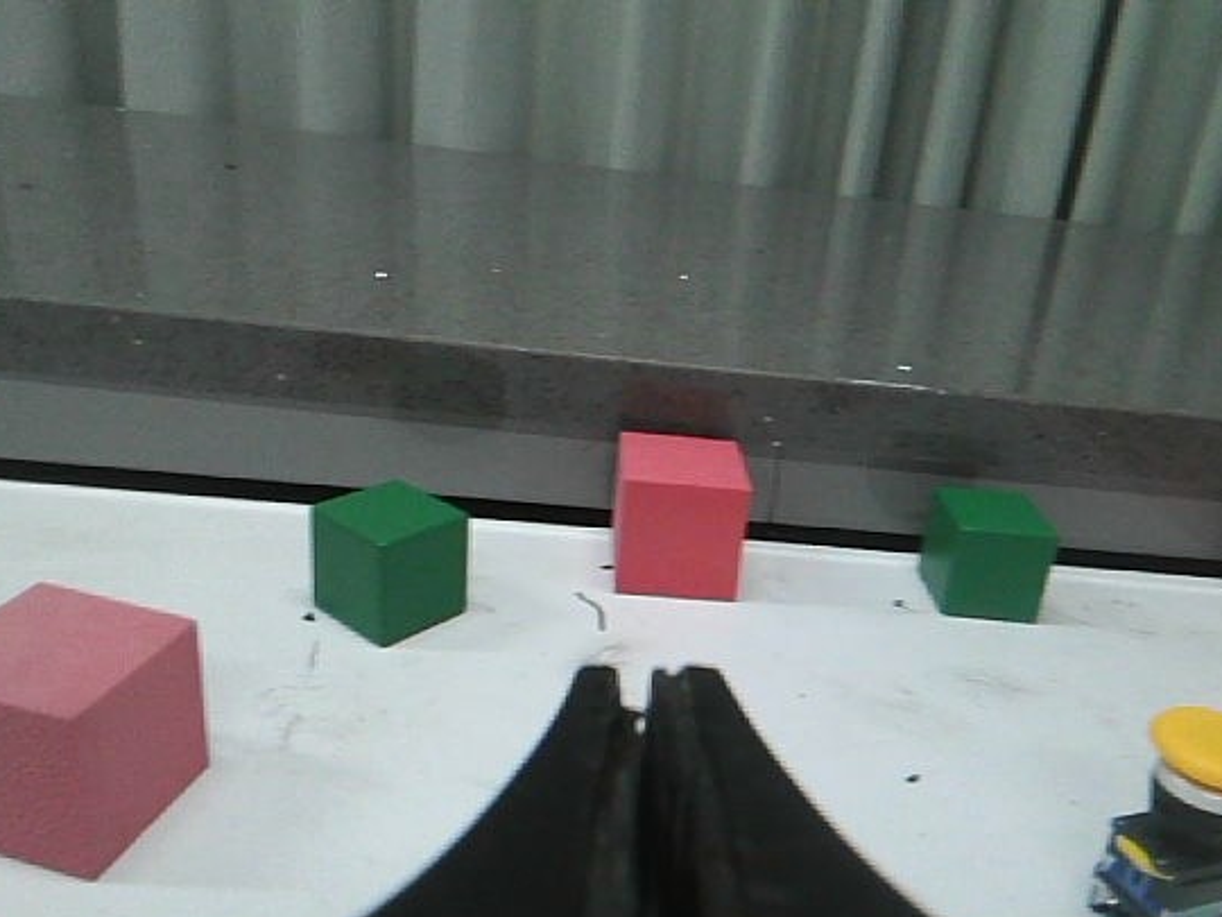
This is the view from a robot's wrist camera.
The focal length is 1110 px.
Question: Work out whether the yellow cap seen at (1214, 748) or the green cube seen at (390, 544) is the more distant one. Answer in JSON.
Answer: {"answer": "green cube"}

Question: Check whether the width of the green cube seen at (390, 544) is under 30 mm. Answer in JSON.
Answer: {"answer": false}

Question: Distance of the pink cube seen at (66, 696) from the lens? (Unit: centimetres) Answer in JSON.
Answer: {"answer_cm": 32}

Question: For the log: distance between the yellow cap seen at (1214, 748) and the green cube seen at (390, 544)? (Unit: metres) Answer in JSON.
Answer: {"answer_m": 0.30}

